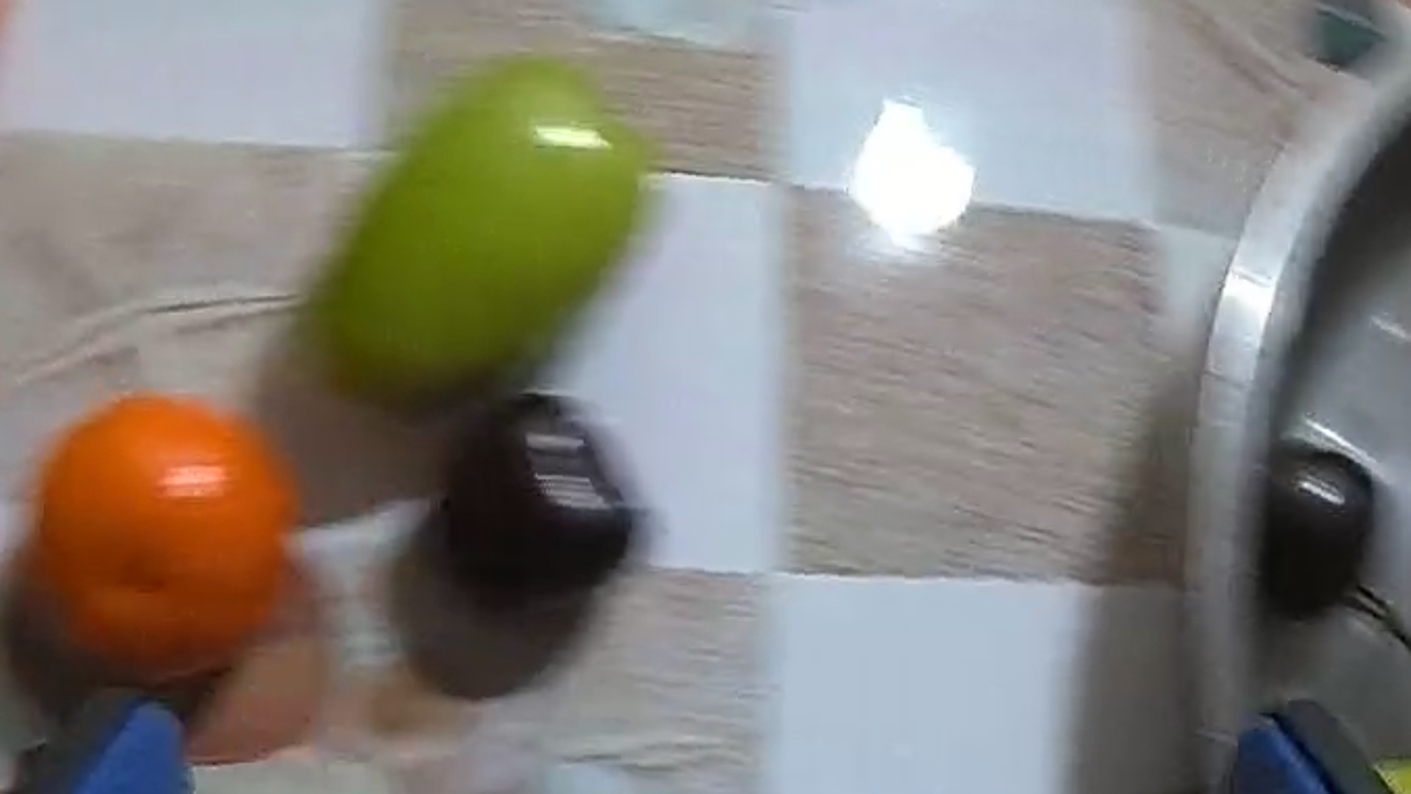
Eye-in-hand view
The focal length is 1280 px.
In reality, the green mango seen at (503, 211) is 31 mm wide.
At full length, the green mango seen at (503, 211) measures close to 50 mm.
